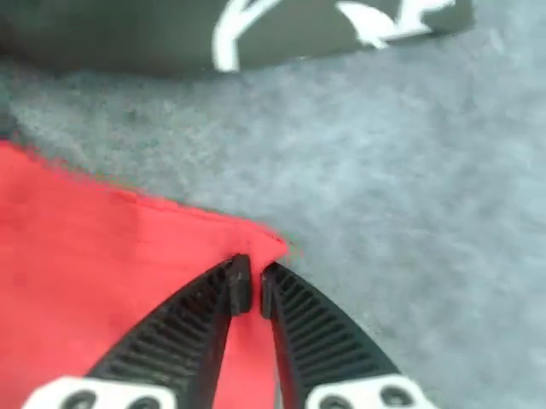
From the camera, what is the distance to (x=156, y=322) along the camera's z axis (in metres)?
0.10

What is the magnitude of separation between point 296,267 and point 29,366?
0.292 feet

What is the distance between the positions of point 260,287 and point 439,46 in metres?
0.09

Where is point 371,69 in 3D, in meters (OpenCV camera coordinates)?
(0.028, -0.041, 0.116)

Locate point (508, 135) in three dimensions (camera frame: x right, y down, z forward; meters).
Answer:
(0.073, -0.022, 0.124)

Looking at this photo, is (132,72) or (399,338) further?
(399,338)

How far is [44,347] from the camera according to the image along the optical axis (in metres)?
0.12

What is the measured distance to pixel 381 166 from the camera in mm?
121

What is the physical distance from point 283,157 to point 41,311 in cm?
8.7

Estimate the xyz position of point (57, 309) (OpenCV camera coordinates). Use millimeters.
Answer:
(-67, 32, 117)

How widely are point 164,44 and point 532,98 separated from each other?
114 millimetres

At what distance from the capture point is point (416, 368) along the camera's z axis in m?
0.13

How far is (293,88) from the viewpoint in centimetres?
11.5

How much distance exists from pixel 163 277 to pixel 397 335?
0.08 m

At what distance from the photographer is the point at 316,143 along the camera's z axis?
118mm

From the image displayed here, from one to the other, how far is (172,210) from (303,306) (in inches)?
1.88

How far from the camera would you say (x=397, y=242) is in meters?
0.12

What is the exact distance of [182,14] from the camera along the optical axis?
0.326 feet

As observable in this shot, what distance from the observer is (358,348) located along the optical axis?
8.8cm
